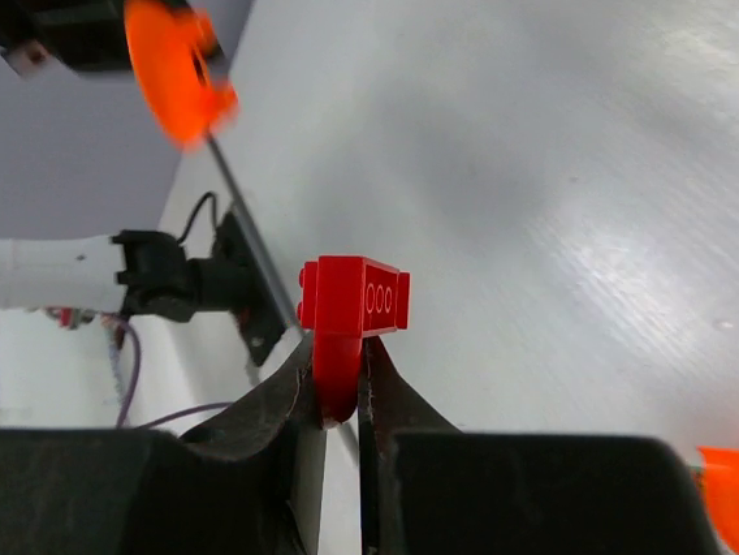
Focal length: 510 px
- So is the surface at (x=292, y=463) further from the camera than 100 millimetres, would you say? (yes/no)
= No
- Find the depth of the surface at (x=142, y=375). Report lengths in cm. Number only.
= 97.1
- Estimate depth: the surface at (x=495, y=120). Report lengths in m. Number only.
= 0.342
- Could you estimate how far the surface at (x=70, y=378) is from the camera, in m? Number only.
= 2.427
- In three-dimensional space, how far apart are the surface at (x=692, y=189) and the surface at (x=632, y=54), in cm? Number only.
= 8.2
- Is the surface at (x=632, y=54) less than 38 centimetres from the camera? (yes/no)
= Yes
